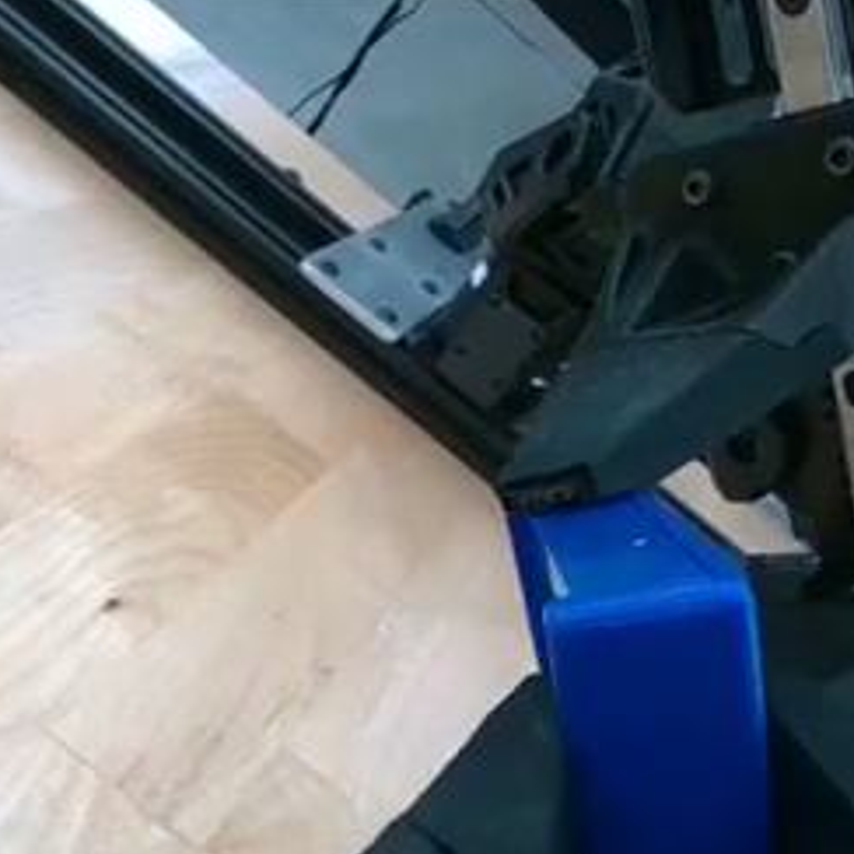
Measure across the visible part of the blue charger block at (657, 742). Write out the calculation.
Actual span ≈ 1.6 cm
Opposite edges: (571, 760), (763, 721)
Apparent span = √((763 - 571)² + (760 - 721)²) = 196 px
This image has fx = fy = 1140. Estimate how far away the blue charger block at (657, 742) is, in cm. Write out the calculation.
Distance = focal length · actual span / apparent span = 1140 · 1.6 / 196 = 9.3 cm
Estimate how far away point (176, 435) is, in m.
0.366
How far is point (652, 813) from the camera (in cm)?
8.7
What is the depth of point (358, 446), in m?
0.432
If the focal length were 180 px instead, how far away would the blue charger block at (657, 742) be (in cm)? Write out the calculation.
Distance = focal length · actual span / apparent span = 180 · 1.6 / 196 = 1.5 cm
